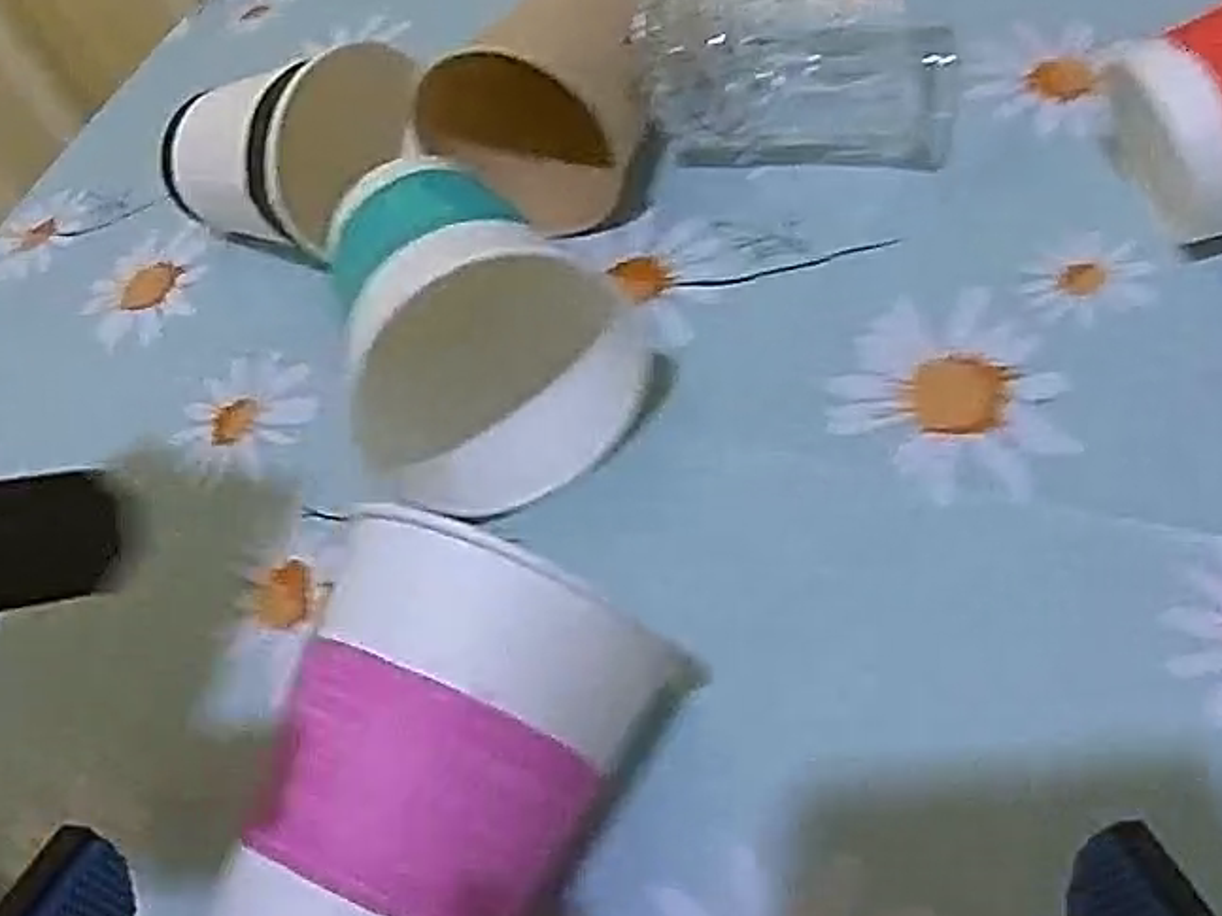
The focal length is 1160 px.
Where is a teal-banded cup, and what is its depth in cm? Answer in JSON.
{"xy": [505, 363], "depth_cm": 28.2}
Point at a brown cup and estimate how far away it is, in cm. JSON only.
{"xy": [535, 106], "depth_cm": 34.2}
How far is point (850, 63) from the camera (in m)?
0.321
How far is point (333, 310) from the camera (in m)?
0.377
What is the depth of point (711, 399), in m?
0.306
